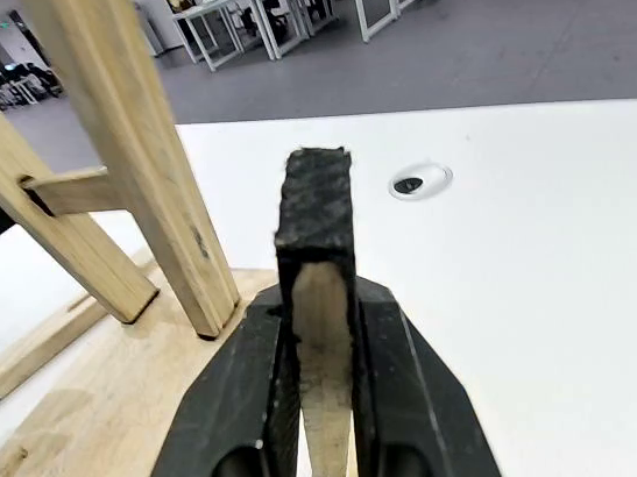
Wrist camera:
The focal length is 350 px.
Input: Order the spot at pixel (538, 324) and the spare crossbar at pixel (315, 208) by distance to the camera: which is closest?
Output: The spare crossbar at pixel (315, 208).
Input: What's the camera's distance to the spot at pixel (402, 137)?
Output: 15.9 inches.
Input: How far from the camera would you say the spot at pixel (521, 372) is?
Output: 7.1 inches.
Input: Is the spot at pixel (73, 200) more in the foreground than the spot at pixel (511, 440)? Yes or no?
Output: No.
Input: the camera and the spot at pixel (115, 82) more than 4 inches apart? Yes or no?
Output: Yes.
